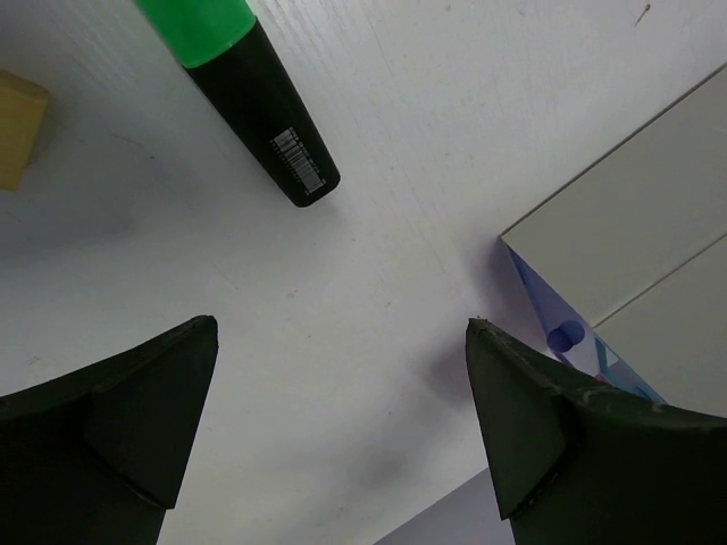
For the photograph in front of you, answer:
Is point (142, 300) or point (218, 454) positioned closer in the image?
point (142, 300)

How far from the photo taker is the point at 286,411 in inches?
12.63

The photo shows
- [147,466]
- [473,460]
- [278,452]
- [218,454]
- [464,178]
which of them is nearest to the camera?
[147,466]

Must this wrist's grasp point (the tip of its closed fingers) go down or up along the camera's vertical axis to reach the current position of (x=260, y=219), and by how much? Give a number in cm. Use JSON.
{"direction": "up", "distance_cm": 4.2}

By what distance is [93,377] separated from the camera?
9.1cm

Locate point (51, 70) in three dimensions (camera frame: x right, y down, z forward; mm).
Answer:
(-91, -62, 132)

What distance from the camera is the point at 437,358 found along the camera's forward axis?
36.3cm

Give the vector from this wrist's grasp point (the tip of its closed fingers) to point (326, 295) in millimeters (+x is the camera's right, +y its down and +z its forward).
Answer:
(-11, -6, 105)

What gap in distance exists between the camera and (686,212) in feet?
0.777

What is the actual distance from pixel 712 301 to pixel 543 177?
10.6cm

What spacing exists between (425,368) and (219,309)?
7.81 inches

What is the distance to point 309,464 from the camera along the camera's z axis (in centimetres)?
39.9

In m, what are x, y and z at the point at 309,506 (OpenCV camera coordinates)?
(-0.048, 0.244, 0.470)

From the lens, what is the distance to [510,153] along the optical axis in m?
0.239

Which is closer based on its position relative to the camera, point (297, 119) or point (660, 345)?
point (297, 119)

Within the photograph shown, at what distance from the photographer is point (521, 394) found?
0.324ft

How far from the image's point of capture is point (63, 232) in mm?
166

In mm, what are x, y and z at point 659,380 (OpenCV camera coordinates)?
(143, 49, 207)

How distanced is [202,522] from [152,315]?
0.269 metres

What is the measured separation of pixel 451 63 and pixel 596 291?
14.3 centimetres

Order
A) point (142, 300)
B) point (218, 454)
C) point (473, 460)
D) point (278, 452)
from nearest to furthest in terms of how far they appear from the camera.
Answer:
point (142, 300)
point (218, 454)
point (278, 452)
point (473, 460)

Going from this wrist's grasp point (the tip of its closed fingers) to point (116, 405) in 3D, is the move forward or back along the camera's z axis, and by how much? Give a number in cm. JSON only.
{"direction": "back", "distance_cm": 6.1}

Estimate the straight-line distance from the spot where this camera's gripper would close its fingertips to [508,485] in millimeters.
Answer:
69

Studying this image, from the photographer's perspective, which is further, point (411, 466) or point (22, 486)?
point (411, 466)

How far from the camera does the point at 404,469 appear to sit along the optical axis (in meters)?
0.521

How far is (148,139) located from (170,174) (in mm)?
16

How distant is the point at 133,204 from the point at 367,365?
20.2 centimetres
